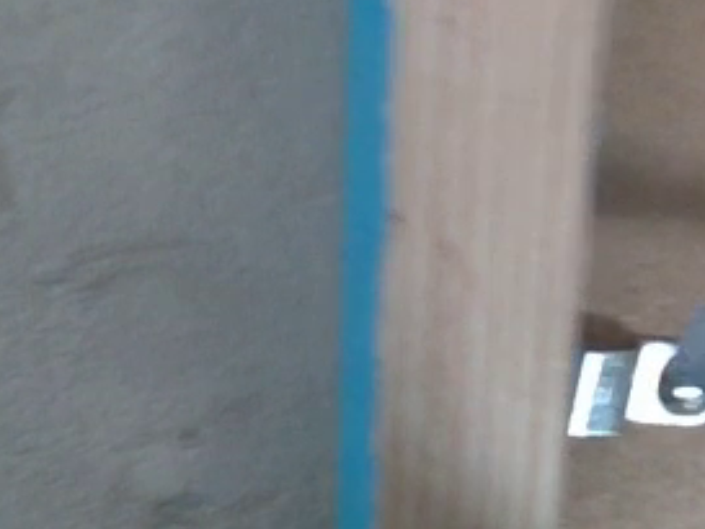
At what distance from the camera does point (349, 272) appear?
about 8.7 centimetres
Please report the distance between the lens and point (535, 109).
about 6.7 centimetres
If I drew a straight line from point (535, 109) to point (112, 463), how long would it be?
about 5.0 centimetres
I want to know how far point (112, 463) is from the camera.
about 9.2 centimetres
What distance separates point (197, 303) from the camera?
about 8.9 centimetres
How far apart are point (45, 419) and point (197, 303) in real space, point to point?
about 1.7 centimetres
